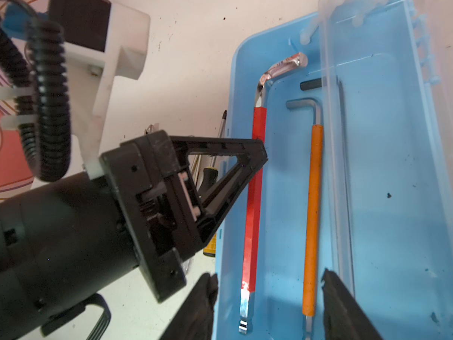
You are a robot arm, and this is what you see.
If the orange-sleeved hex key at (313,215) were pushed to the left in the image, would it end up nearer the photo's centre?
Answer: Yes
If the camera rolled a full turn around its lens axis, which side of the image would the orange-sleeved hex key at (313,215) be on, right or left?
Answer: Right
